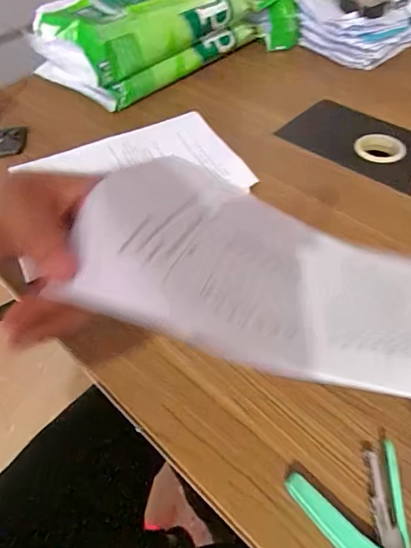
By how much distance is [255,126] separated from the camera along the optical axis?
2.251ft

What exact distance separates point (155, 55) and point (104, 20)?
9.6 cm

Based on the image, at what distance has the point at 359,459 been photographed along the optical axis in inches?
14.41

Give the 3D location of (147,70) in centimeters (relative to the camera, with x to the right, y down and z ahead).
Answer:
(-9.6, -33.8, 71.2)

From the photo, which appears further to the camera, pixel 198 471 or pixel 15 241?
pixel 198 471

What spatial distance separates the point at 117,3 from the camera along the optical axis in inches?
28.34

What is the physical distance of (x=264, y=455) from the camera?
1.243ft

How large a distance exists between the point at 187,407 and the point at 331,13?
0.72 metres

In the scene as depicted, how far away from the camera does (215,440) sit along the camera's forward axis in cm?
39.1

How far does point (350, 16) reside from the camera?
722 millimetres

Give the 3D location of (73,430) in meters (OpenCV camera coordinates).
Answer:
(-0.177, 0.211, 0.630)

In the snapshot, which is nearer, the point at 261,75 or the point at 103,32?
the point at 103,32

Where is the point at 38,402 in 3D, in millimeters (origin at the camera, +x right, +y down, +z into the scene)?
(-445, 341, 1244)

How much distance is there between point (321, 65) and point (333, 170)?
0.28m

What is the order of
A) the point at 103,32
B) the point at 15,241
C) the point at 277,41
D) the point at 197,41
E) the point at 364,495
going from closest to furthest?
1. the point at 15,241
2. the point at 364,495
3. the point at 103,32
4. the point at 197,41
5. the point at 277,41

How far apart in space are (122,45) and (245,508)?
0.65 meters

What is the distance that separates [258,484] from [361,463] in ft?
0.28

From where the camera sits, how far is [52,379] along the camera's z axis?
126.8 cm

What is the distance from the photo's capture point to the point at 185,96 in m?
0.76

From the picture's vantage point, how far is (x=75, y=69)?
75.0 centimetres

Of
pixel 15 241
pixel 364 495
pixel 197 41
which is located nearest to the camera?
pixel 15 241

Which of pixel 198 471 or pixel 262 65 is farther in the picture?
pixel 262 65

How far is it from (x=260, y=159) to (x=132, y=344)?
376 mm
